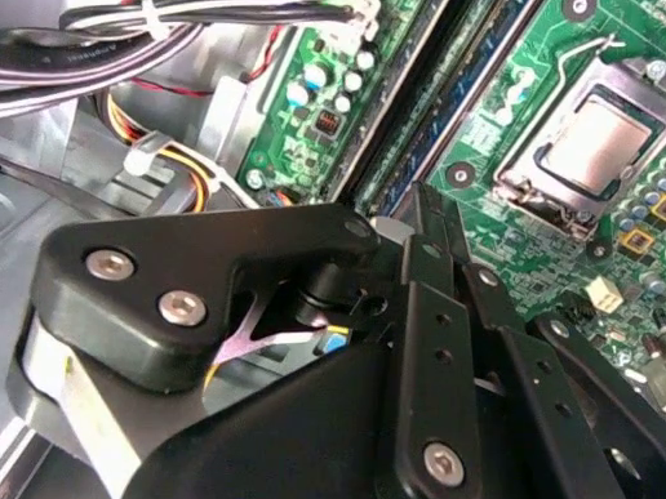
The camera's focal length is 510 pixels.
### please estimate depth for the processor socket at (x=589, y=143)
19.8 cm.

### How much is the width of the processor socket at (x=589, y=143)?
6.6 cm.

